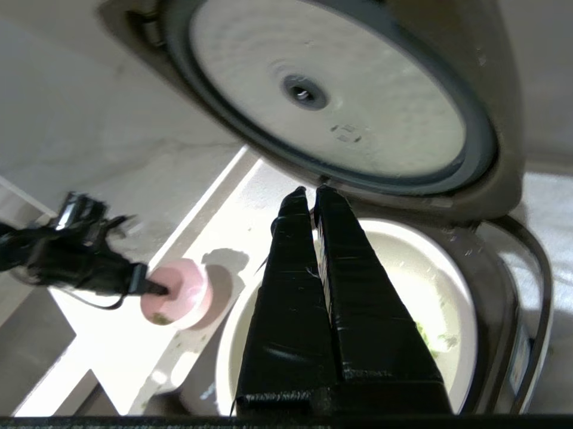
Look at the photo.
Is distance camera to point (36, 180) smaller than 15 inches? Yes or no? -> no
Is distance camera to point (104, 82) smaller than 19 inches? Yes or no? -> no
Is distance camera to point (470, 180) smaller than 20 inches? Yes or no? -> yes
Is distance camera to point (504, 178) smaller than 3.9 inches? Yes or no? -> no
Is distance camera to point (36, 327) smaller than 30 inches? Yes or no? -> no
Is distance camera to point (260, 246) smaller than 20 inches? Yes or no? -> no
